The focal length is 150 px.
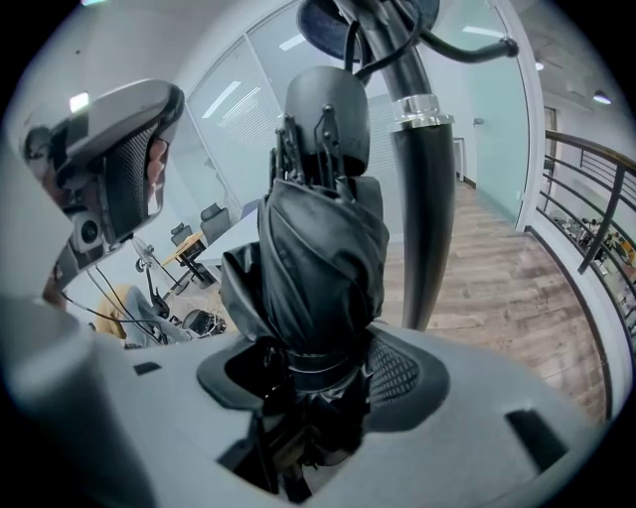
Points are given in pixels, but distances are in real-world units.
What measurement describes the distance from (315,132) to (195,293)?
3041 mm

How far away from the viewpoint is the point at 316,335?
74 mm

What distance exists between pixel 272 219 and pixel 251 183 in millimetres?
1753

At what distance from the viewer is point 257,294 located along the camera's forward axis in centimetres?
7.8

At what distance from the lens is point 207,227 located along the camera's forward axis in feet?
5.974

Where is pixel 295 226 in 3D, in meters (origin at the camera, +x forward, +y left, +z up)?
(0.071, 0.012, 0.011)

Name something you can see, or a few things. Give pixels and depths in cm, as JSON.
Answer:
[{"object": "folded black umbrella", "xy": [323, 248], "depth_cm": 7.0}, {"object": "pole", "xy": [422, 197], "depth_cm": 9.8}]

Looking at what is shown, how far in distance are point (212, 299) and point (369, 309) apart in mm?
2336

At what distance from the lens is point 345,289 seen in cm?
7.3

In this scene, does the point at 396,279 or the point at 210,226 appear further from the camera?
the point at 210,226

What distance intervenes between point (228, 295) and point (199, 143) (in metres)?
2.340

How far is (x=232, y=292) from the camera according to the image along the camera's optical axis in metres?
0.076

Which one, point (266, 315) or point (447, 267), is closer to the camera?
point (266, 315)

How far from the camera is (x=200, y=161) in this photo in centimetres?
148.4

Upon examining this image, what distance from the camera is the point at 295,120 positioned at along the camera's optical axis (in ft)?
0.235

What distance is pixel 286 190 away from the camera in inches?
2.93

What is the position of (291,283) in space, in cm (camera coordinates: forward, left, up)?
(7.1, 1.4, -1.7)

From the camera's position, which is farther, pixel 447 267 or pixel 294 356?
pixel 447 267
